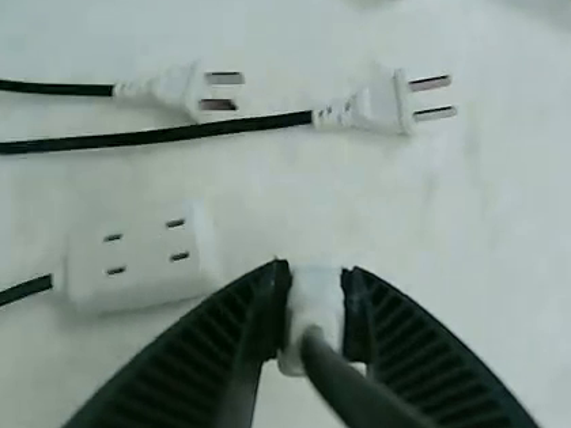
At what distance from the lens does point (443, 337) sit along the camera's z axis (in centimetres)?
10.8

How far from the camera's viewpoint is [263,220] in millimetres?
220

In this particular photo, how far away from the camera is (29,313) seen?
223 millimetres

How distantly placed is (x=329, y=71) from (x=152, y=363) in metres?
0.163

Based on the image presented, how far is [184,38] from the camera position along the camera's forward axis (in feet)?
0.844

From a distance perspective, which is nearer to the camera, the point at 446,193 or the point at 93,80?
the point at 446,193

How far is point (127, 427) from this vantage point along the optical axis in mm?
88

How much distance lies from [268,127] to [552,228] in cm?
10.7

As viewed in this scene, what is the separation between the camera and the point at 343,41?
9.53 inches

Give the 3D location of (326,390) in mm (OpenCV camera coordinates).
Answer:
(6, 26, 93)

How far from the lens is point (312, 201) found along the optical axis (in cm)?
21.9

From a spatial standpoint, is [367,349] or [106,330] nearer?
[367,349]

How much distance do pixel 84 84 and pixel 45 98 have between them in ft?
0.058

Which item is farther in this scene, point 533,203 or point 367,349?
point 533,203

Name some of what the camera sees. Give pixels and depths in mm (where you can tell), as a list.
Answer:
- black cord [386, 427]
- white plug [312, 317]: 120 mm

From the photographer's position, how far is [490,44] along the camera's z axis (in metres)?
0.229

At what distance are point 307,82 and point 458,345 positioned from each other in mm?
154

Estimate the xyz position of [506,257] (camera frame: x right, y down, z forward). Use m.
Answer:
(0.072, 0.014, 0.198)
